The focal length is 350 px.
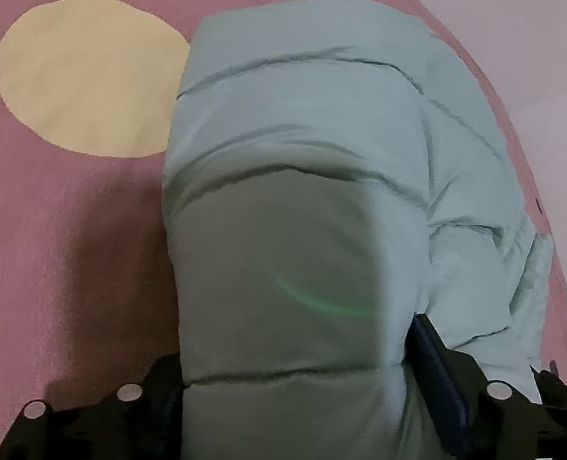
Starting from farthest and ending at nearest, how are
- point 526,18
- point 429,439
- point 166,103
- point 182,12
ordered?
point 526,18
point 182,12
point 166,103
point 429,439

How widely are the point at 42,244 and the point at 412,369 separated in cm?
11.7

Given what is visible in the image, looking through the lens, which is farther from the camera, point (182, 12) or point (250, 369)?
point (182, 12)

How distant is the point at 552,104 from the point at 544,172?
0.769 ft

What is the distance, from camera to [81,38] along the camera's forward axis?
118 mm

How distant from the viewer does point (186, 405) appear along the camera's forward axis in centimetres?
7.8

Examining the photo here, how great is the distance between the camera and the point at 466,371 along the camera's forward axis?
0.251 ft

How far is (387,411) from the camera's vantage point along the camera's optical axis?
0.076m

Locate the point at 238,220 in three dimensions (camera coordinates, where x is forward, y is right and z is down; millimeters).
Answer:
(94, -12, -2)

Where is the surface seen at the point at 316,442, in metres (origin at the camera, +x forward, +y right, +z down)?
(0.071, 0.007, 0.050)

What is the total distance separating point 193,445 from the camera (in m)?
0.072

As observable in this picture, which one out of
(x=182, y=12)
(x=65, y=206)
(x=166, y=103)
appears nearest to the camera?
(x=65, y=206)

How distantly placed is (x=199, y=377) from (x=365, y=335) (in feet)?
0.144

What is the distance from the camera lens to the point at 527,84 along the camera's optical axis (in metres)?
0.739

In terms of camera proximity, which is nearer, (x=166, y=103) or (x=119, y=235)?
(x=119, y=235)

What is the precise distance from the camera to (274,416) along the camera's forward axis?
0.240 feet

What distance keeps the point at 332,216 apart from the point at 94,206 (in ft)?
0.251

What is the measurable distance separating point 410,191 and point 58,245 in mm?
112

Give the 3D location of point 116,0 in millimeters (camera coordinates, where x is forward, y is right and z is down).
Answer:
(136, -89, -117)

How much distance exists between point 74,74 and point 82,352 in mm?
104

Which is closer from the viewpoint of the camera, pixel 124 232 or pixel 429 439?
pixel 429 439

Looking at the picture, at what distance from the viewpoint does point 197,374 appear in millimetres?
83

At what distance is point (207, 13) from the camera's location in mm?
177
